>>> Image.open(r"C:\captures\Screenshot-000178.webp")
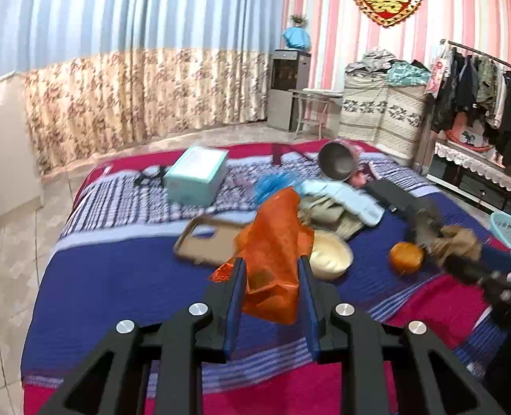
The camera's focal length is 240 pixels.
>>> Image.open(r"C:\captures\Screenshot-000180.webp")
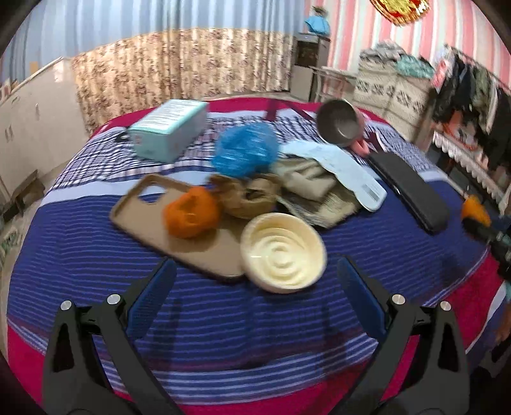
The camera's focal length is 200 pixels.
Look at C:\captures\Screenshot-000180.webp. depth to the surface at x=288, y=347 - 0.100 m
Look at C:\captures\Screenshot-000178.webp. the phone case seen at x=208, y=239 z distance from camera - 0.291 m
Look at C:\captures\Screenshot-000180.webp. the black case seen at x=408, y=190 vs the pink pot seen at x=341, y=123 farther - the pink pot
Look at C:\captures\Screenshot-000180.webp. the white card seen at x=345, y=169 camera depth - 0.197 m
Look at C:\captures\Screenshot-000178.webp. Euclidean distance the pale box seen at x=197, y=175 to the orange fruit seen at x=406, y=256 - 0.294 m
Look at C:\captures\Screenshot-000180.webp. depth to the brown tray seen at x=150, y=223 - 0.165 m
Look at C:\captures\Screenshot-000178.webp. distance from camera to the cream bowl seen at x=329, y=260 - 0.261 m
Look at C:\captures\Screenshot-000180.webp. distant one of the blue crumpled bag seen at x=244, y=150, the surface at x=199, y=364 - the blue crumpled bag seen at x=244, y=150
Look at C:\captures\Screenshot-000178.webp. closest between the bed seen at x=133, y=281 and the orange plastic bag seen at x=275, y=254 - the orange plastic bag
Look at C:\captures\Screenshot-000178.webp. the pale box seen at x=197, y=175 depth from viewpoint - 0.333 m
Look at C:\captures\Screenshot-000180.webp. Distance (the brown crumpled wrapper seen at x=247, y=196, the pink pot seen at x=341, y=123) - 0.216 m
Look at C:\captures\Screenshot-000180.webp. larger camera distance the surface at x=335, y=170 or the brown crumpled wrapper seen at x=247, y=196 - the surface at x=335, y=170
